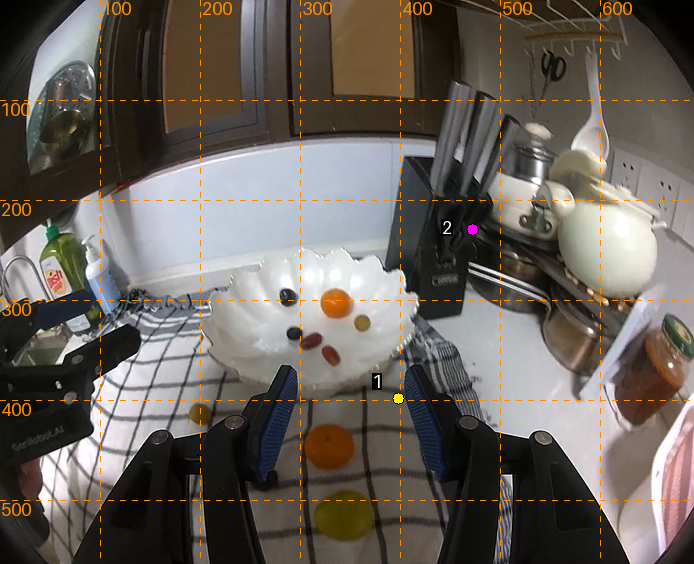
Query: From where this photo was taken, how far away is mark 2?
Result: 12.2 in
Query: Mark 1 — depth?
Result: 11.5 in
